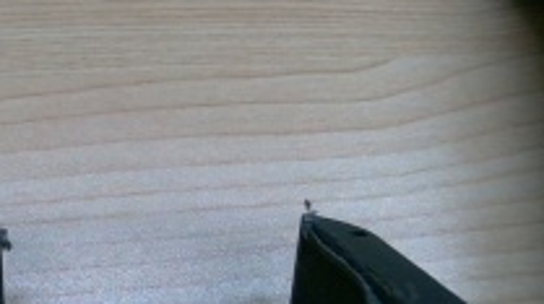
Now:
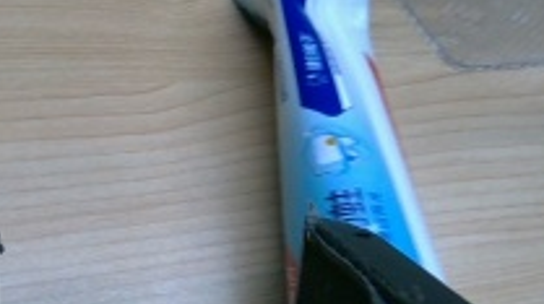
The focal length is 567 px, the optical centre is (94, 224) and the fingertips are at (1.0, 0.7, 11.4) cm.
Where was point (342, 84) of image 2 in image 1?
out of view
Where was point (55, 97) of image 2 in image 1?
[233, 75]
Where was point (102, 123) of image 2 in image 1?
[300, 113]
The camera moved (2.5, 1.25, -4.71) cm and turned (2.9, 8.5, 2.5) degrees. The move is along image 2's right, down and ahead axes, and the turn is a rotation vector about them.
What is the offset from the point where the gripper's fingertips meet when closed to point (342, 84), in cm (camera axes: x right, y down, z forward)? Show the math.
Same point in image 1: out of view, so can't triangulate
Estimated depth ~ 15.6 cm
Right of the camera = (x - centre x) * depth / focal length = (342 - 94) * 15.6 / 567 = 6.8 cm
Down from the camera = (y - centre y) * depth / focal length = (84 - 224) * 15.6 / 567 = -3.9 cm
Offset = (right, down, depth) - fingertips = (6.8, -3.9, 15.6) - (1.0, 0.7, 11.4) = (5.8, -4.6, 4.2) cm
Would the fingertips close on that exact spot? no
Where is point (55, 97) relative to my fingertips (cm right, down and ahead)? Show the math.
Same point in image 1: (233, 75)
Lens distortion: small
Corrected for the turn = (233, 75) rotated by (-2.9, -8.5, -2.5) degrees = (140, 105)
Disparity in x = 140 - 55 = 85 px
Pixels from centre = 140 - 94 = 46 px
Depth = (focal length * move right - pixels from centre * move ahead) / disparity = (567 * 2.5 - 46 * (-4.71)) / 85 = (1417.5 - (-216.66)) / 85 = 1634.16 / 85 = 19.2 cm
Right of the camera = (x - centre x) * depth / focal length = (55 - 94) * 19.2 / 567 = -1.3 cm
Down from the camera = (y - centre y) * depth / focal length = (97 - 224) * 19.2 / 567 = -4.3 cm
Offset = (right, down, depth) - fingertips = (-1.3, -4.3, 19.2) - (1.0, 0.7, 11.4) = (-2.3, -5.0, 7.8) cm
Would the fingertips close on that exact spot? no
